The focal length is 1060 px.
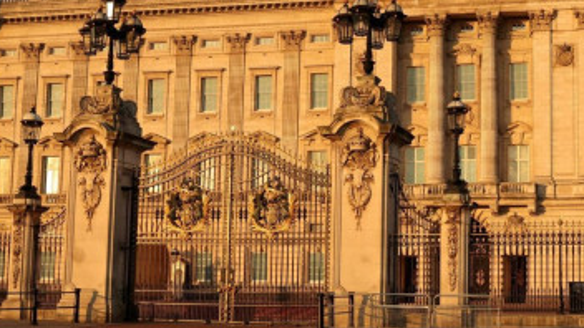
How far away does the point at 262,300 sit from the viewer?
28.8 meters

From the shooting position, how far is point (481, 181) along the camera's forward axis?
175 ft

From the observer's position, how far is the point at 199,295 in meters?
27.4

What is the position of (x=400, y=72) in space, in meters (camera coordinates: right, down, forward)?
(5.78, -4.90, 56.20)

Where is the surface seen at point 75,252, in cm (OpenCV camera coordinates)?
(-513, 210, 2526)

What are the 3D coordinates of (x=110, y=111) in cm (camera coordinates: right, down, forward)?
(-434, -125, 2539)

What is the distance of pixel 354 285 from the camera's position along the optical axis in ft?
74.1

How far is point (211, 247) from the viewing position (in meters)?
27.8

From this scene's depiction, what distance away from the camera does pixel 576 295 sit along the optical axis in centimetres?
3158

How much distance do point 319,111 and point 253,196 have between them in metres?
32.7

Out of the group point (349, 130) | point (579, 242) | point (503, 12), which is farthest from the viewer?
point (503, 12)

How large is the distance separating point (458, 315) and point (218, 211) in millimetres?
7509

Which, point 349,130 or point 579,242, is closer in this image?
point 349,130

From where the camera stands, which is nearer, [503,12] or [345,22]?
[345,22]

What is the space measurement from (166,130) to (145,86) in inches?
118

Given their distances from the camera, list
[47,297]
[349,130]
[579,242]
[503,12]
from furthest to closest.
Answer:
1. [503,12]
2. [47,297]
3. [579,242]
4. [349,130]

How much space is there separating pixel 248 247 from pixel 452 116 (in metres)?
6.26

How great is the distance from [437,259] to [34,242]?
1048 centimetres

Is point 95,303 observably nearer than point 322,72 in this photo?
Yes

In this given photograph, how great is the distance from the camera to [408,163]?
56.2 m

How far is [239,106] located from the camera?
59.3 metres

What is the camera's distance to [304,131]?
5788cm

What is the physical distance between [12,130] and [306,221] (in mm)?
41350
